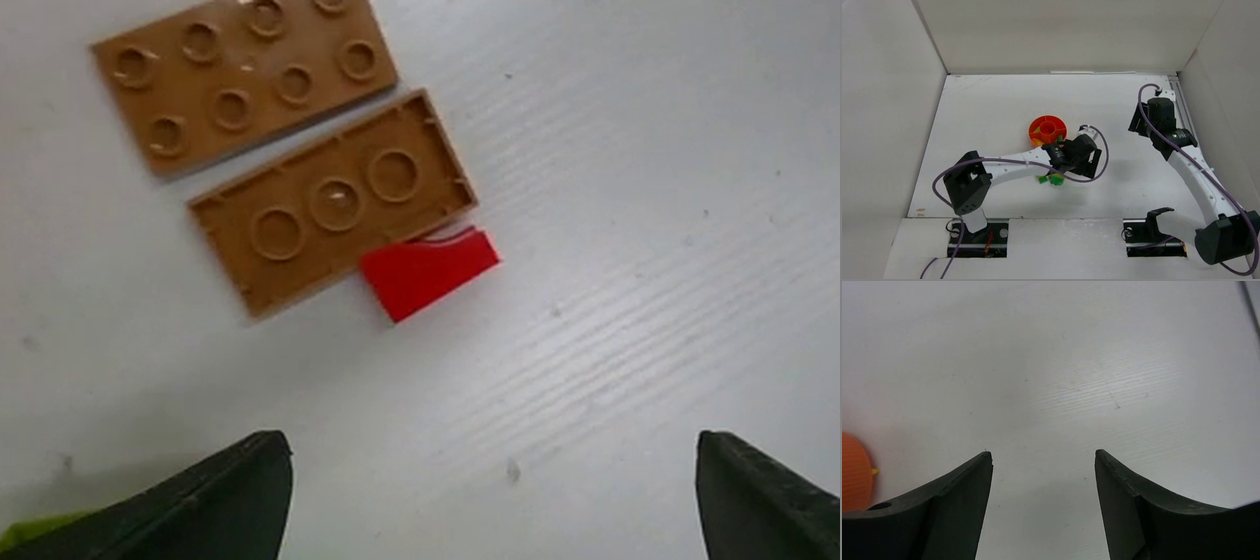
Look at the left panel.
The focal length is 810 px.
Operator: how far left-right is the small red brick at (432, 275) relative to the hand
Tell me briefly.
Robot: Roughly 16 mm to the left for the small red brick at (432, 275).
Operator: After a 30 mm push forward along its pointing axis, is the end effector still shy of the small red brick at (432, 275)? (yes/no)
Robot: yes
